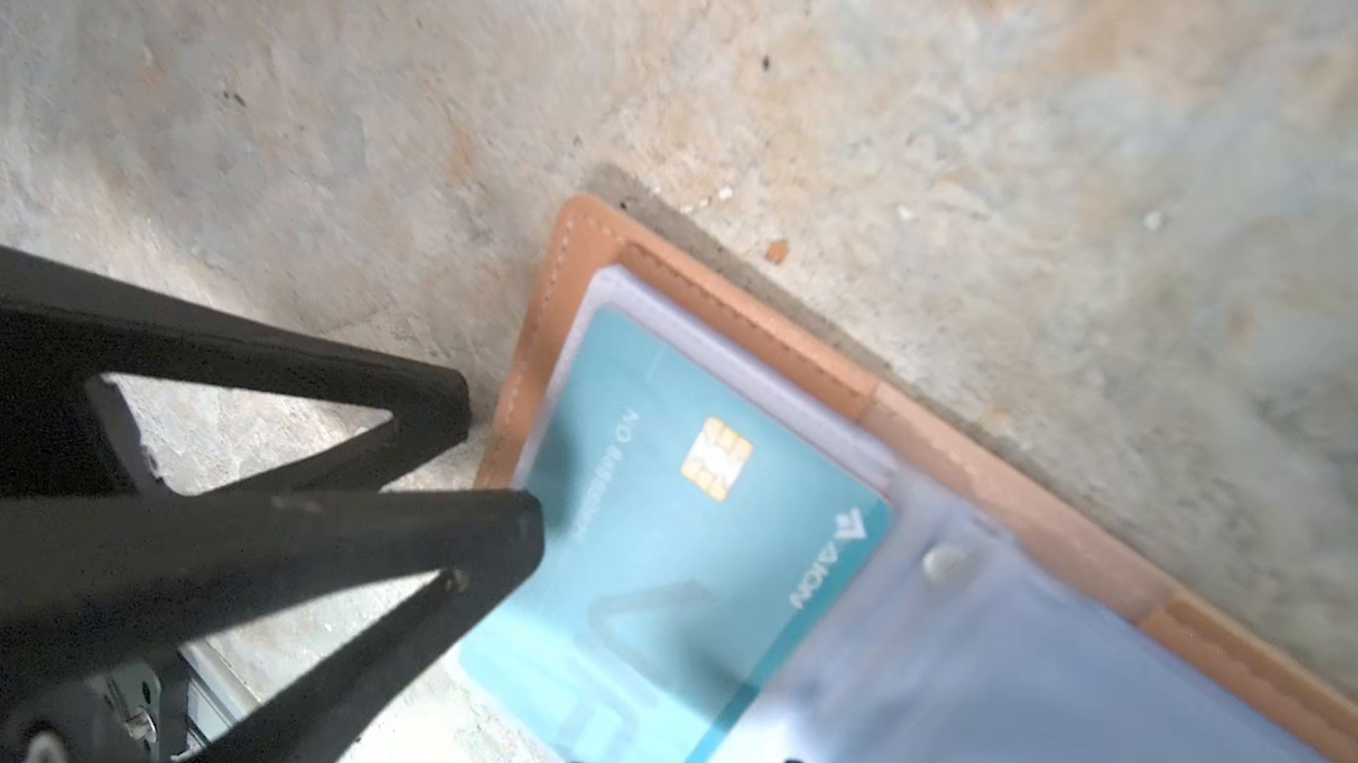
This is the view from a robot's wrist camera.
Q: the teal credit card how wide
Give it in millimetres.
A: 55mm
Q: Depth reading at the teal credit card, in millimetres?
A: 101mm
